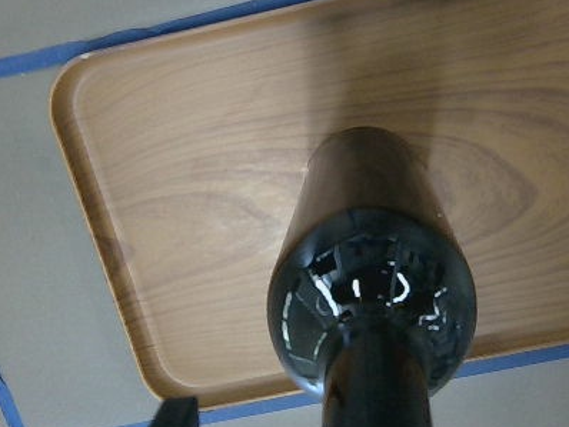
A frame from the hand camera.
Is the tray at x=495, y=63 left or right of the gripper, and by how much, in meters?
right 0.067 m
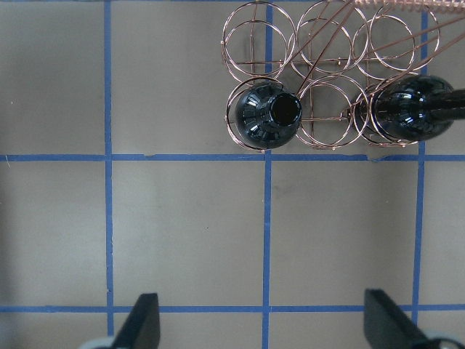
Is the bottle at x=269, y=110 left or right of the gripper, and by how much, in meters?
right 0.015 m
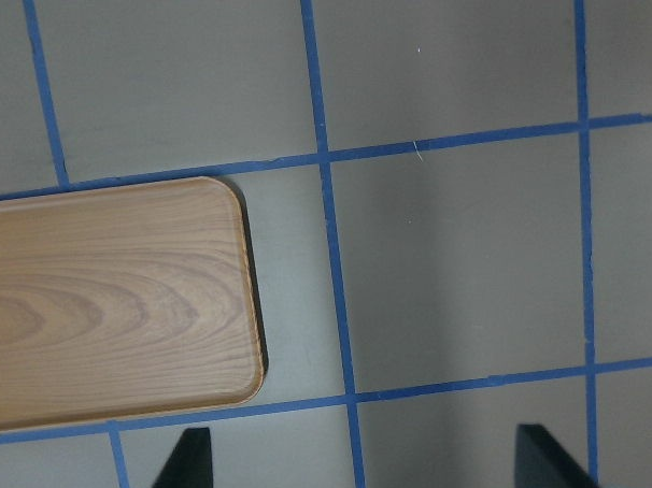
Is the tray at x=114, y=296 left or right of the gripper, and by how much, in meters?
left 0.211 m
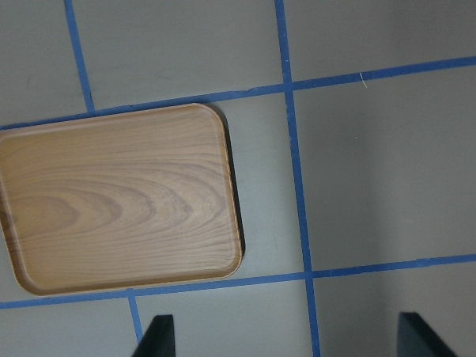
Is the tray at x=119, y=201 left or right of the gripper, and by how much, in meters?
left 0.187 m
